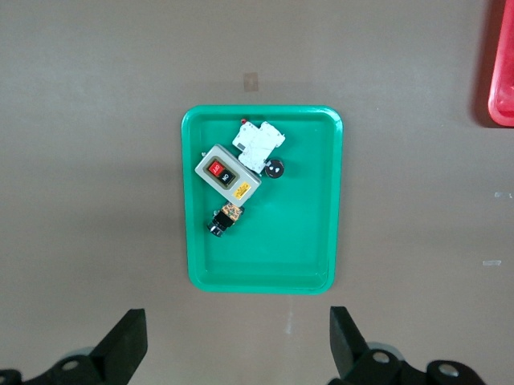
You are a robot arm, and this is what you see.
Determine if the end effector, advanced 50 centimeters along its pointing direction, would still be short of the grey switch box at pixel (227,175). No.
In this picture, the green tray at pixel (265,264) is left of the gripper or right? right
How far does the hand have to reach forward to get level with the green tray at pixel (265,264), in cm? 41.3
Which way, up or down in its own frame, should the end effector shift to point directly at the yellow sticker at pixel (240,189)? up
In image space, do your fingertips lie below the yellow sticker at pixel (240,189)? Yes.
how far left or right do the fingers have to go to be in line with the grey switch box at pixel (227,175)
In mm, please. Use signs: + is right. -41
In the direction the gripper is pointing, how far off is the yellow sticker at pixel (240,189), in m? 0.344
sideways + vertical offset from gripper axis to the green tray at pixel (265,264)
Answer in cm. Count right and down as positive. [2.0, 10.3]
